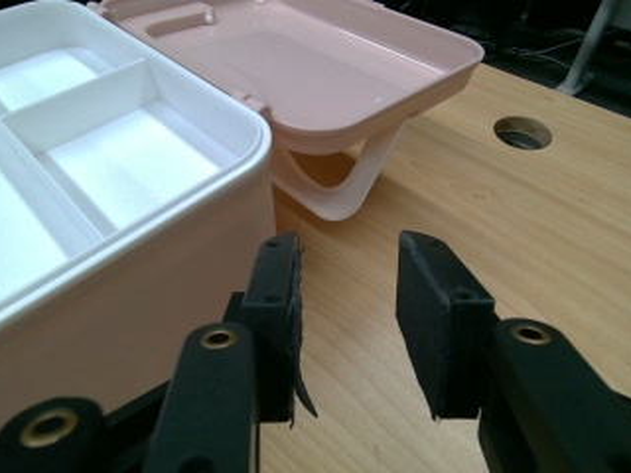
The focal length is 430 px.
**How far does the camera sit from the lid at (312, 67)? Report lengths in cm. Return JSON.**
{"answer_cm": 30.1}

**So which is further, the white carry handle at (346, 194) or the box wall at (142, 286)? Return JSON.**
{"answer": "white carry handle"}

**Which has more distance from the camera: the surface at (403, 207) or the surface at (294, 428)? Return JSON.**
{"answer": "surface at (403, 207)"}

